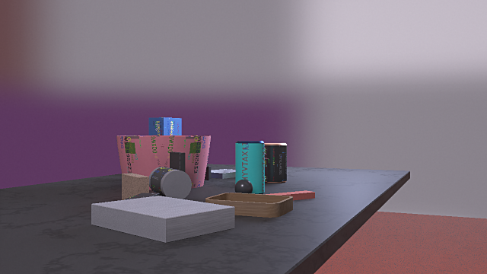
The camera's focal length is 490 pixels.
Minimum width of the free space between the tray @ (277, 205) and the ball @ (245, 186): 9 centimeters
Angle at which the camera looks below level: 1 deg
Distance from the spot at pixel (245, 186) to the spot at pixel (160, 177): 18 centimeters
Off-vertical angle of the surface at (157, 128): 0 deg
